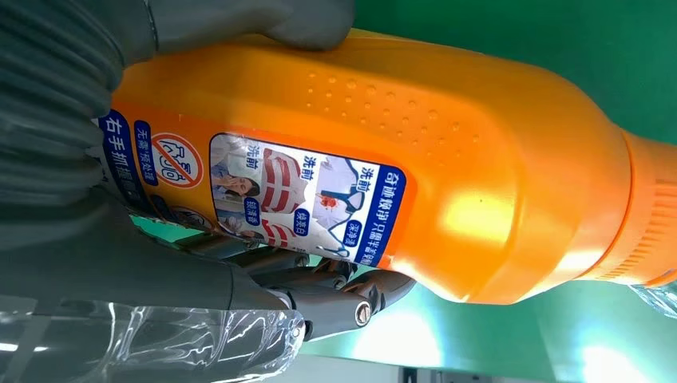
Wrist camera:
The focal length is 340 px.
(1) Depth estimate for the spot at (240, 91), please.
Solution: 4.8in
